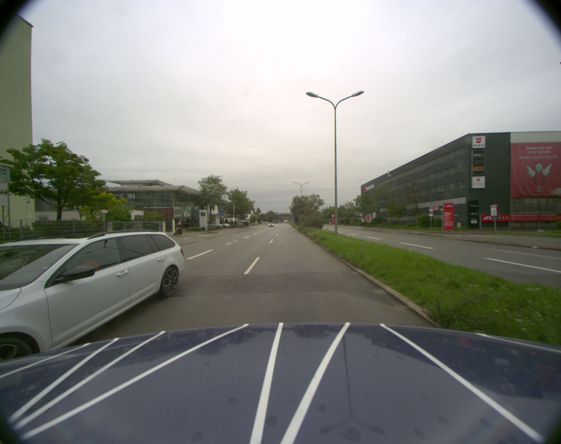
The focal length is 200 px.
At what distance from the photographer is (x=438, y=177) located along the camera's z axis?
3028cm

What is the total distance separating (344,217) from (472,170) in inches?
1848

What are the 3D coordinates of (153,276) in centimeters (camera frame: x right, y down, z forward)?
(-244, 99, 377)

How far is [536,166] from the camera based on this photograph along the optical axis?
2487cm

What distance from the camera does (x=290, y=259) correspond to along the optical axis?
336 inches

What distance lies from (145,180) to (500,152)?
195 ft

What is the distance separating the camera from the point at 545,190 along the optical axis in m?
24.9

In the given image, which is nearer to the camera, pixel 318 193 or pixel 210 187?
pixel 318 193

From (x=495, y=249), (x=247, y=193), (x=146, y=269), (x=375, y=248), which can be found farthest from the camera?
(x=247, y=193)

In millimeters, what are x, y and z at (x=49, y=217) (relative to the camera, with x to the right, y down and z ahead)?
(-33481, -914, 28467)

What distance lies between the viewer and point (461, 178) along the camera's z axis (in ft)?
86.5

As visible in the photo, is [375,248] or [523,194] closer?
[375,248]

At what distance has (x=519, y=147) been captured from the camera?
24961mm

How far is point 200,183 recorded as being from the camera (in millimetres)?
37299

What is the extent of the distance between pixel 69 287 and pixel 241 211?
5526 cm

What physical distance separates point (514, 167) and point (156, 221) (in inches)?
1737

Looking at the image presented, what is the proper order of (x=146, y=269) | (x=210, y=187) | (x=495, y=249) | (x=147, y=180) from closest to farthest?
(x=146, y=269) < (x=495, y=249) < (x=210, y=187) < (x=147, y=180)

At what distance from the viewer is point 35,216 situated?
691 inches

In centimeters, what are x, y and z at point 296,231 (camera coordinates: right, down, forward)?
(209, 99, 2794)

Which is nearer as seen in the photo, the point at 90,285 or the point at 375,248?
the point at 90,285

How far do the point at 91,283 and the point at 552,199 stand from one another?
43233 millimetres

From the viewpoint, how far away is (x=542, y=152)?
24833 mm

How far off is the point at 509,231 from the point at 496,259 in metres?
15.2
